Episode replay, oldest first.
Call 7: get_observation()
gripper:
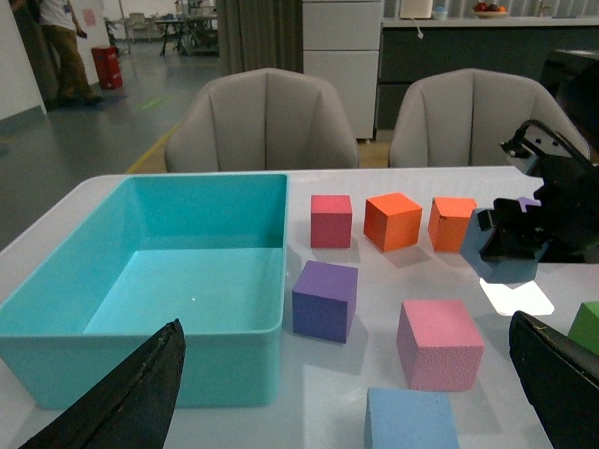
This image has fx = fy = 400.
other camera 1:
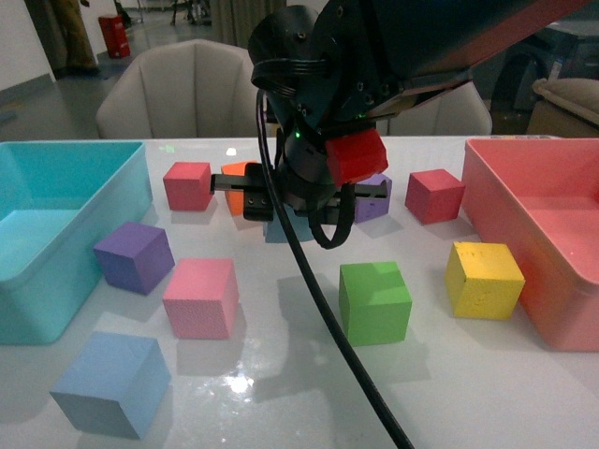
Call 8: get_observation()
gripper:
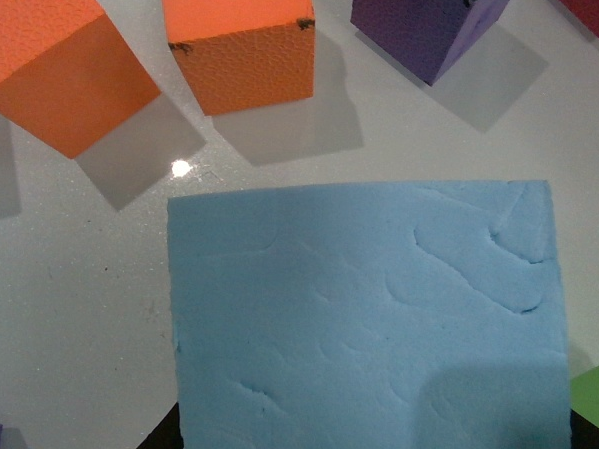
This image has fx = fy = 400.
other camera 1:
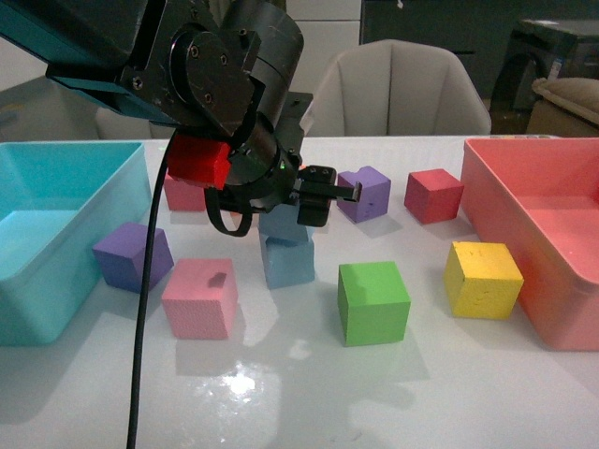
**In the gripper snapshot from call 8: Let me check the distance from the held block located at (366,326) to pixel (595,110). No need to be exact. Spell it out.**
Two hundred twenty-eight millimetres.

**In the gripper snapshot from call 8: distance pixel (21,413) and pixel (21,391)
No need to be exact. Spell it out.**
Ten millimetres.

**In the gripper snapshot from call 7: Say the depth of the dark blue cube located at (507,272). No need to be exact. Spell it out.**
Three hundred ninety millimetres.

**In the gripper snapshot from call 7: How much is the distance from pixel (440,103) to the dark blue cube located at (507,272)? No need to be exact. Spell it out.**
Seven hundred thirty-seven millimetres.

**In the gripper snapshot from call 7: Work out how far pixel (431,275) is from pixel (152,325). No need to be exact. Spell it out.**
Three hundred fifty-eight millimetres.

